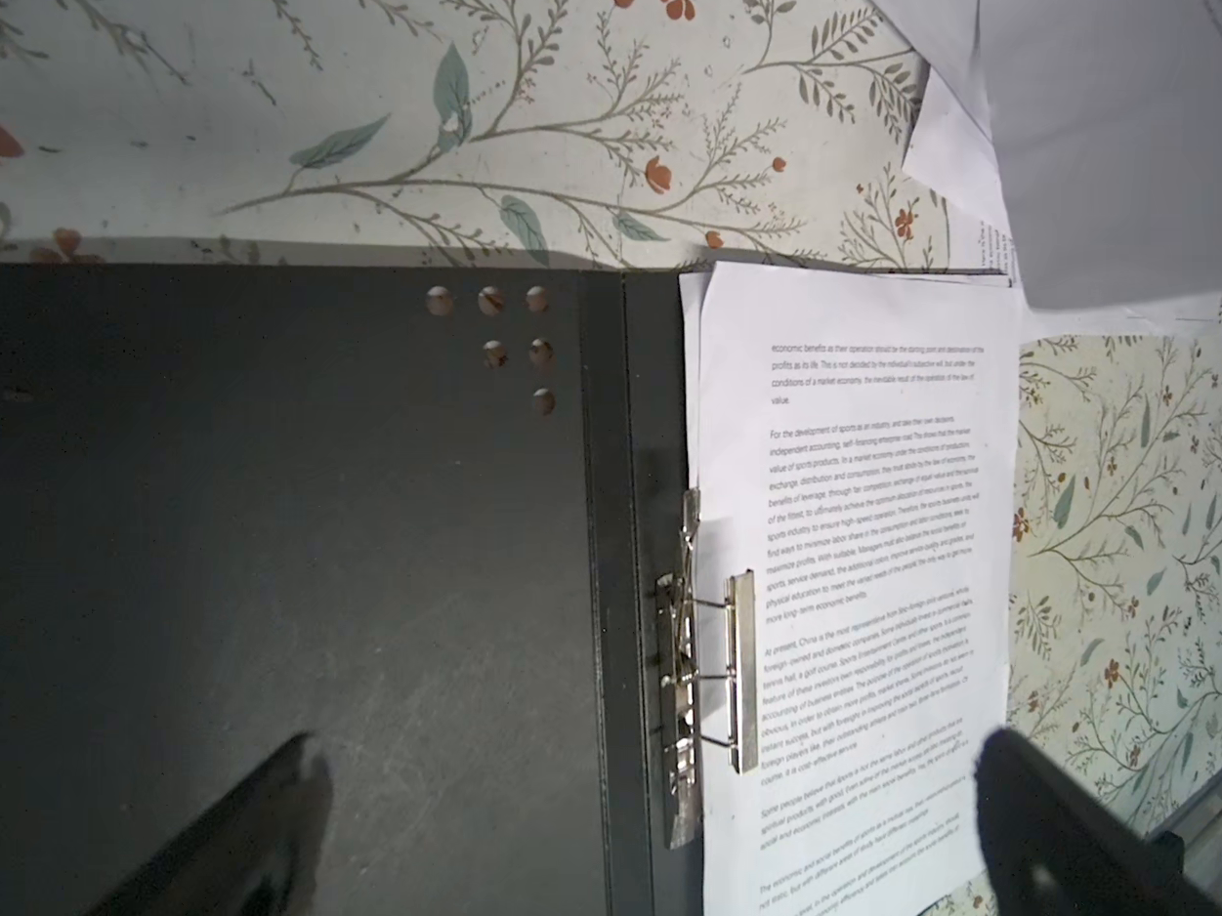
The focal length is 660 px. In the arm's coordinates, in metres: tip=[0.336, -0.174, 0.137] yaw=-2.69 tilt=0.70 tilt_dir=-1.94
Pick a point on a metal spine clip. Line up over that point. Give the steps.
Metal spine clip: pixel (712, 671)
Spot straight below the gripper: (435, 575)
Gap right in the picture ≈ 0.103 m
Gap up in the picture ≈ -0.050 m
Picture right, in the arm's axes = (cos(yaw), sin(yaw)) = (cos(-2.69), sin(-2.69)) = (-0.900, -0.436)
Picture up, in the arm's axes = (-sin(yaw), cos(yaw)) = (0.436, -0.900)
Move = gap right × picture right + gap up × picture up = 0.103 × (-0.900, -0.436) + (-0.050) × (0.436, -0.900) = (-0.114, 0.000) m
New position = tip + move = (0.336, -0.174) + (-0.114, 0.000) = (0.222, -0.174) m
Distance to move = √((-0.114)² + 0.000²) = 0.114 m
Lined up to begin with (within 0.02 m)? 0.114 ≥ 0.02, so no
